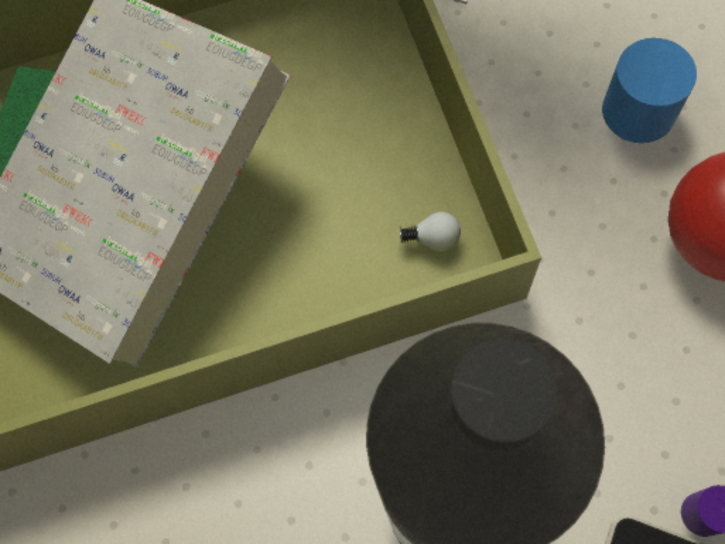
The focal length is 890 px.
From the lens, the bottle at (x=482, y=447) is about 10 inches away.
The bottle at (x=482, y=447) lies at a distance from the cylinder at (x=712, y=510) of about 12 inches.
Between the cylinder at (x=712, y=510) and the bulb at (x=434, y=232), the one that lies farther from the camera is the bulb.
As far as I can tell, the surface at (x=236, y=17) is 26 inches from the camera.
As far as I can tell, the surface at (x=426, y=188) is 24 inches from the camera.
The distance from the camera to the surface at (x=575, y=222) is 24 inches.
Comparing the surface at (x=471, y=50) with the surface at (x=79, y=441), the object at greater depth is the surface at (x=471, y=50).
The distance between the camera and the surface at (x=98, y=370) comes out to 23 inches.
